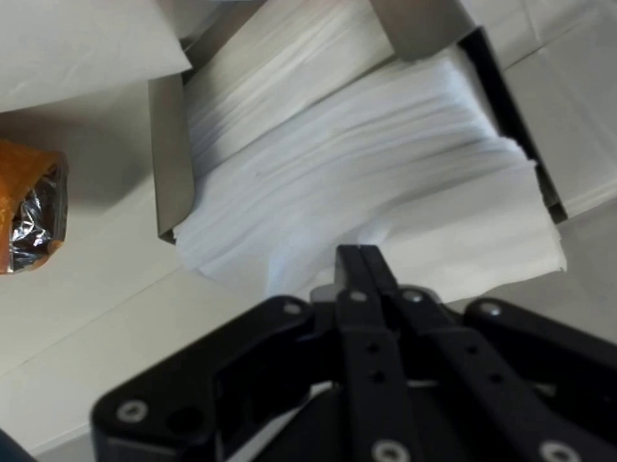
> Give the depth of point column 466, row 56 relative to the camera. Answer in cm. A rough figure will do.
~16 cm
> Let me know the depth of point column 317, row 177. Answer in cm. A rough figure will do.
~17 cm
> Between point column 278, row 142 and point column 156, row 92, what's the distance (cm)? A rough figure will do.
~9 cm
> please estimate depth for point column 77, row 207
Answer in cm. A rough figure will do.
~33 cm
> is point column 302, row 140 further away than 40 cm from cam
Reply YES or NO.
NO
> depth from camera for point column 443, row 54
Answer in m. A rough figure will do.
~0.15 m
